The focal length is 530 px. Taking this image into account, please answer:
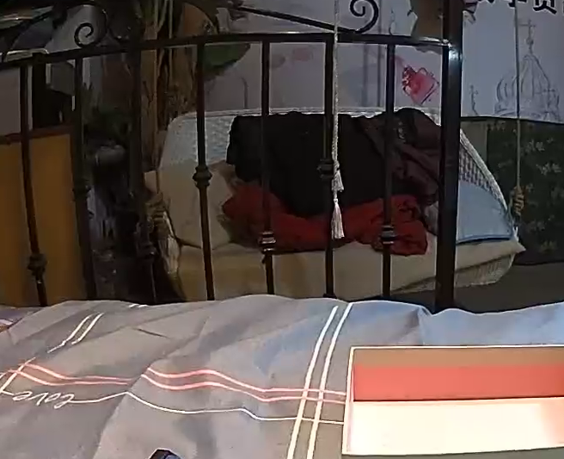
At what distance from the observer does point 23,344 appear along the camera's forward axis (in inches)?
20.72

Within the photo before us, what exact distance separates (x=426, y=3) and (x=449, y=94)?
191.8 centimetres

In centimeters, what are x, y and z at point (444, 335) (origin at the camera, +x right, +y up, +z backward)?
(16.3, -10.7, -51.0)

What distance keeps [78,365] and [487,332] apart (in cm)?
41.9

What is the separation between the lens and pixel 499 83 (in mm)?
2675

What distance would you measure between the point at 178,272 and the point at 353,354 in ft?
3.586

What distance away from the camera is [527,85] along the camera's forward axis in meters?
2.688

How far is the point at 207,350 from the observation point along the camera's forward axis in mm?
483

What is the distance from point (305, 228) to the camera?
1.483 m

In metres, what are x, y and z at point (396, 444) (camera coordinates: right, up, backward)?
(0.077, -0.151, -0.344)

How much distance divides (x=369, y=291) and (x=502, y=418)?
1.102 metres

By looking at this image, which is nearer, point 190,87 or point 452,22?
point 452,22

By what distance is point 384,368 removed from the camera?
40.1 centimetres

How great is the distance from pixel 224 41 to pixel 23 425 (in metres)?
0.700

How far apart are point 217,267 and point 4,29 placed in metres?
0.840

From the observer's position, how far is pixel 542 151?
234.5 cm

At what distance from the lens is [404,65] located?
2.624m

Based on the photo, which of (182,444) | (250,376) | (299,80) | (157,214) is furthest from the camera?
(299,80)

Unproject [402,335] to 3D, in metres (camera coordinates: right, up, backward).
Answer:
(0.122, -0.108, -0.522)

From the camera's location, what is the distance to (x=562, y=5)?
261.3 centimetres

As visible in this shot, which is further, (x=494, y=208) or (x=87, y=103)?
(x=87, y=103)

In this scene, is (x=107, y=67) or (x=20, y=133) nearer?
(x=20, y=133)

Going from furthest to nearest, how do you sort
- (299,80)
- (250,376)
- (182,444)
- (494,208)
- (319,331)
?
(299,80) > (494,208) > (319,331) > (250,376) > (182,444)
